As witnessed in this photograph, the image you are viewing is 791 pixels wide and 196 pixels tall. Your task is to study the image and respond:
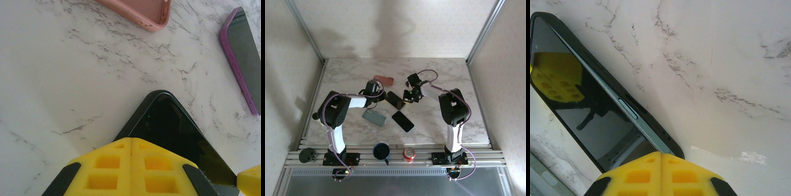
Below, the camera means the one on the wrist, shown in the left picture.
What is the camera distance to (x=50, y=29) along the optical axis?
0.084m

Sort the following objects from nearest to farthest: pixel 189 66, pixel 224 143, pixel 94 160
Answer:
pixel 94 160 < pixel 189 66 < pixel 224 143

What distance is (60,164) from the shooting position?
8.3 centimetres

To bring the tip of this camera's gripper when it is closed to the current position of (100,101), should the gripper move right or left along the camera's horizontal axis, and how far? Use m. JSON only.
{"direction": "left", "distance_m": 0.019}

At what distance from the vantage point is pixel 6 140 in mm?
71

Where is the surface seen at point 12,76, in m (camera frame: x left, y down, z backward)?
(0.055, -0.010, -0.074)

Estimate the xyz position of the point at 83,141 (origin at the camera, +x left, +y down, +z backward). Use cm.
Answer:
(2.7, 2.5, -9.1)

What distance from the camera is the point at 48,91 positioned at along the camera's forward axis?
0.270 ft

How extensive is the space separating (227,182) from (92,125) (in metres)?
0.152

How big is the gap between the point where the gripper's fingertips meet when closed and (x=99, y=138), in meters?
0.020

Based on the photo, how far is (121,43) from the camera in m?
0.110

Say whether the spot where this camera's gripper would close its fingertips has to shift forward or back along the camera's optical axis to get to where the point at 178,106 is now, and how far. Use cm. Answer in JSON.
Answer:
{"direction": "forward", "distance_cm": 2.3}

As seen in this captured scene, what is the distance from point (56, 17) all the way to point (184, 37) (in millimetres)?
113

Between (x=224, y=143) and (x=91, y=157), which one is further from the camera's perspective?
(x=224, y=143)

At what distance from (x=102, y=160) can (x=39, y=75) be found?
0.172 feet

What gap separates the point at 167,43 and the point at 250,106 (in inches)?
6.96

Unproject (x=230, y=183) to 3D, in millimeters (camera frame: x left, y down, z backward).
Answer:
(-102, 87, -160)

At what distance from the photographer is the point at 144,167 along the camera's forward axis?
0.062 m

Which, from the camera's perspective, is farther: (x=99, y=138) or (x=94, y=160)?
(x=99, y=138)

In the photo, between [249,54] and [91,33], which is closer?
[91,33]

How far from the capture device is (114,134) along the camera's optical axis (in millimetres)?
103

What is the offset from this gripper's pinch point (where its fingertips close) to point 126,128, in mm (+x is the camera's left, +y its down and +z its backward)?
(3, -10, -8)

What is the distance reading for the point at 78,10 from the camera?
9.4 centimetres

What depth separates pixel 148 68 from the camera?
0.402 feet

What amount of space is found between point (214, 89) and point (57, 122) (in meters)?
0.163

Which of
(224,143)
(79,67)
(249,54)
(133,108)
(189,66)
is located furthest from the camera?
(249,54)

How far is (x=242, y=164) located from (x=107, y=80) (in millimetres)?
218
